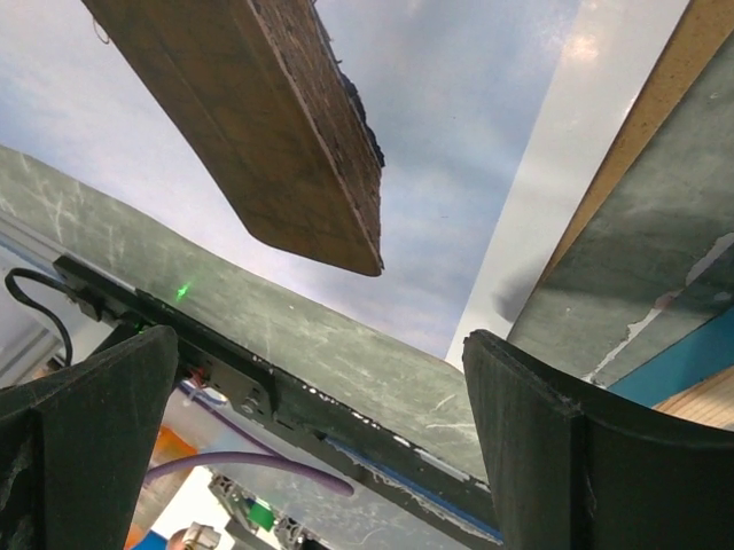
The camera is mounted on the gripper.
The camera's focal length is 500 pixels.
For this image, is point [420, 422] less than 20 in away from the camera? yep
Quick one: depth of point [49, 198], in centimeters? I'd estimate 30.5 cm.
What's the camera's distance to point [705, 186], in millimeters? Roughly 112 mm.
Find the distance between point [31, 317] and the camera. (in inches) That's 24.6 in.
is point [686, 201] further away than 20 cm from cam nope
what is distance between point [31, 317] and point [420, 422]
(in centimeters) Estimated: 58.7 cm.
